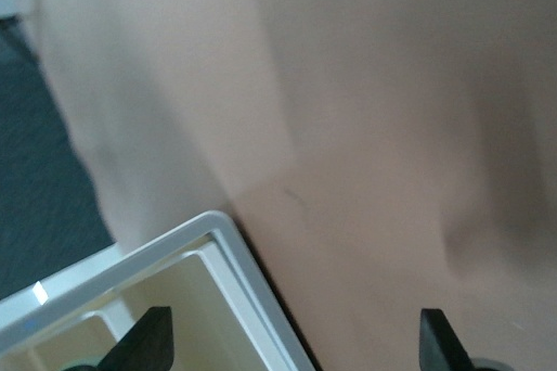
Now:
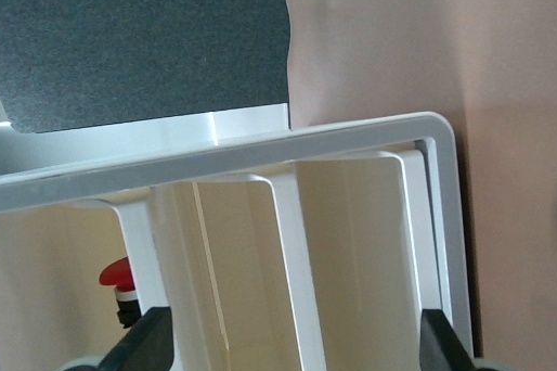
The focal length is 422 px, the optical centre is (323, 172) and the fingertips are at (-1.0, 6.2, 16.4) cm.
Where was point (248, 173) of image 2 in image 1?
[81, 312]
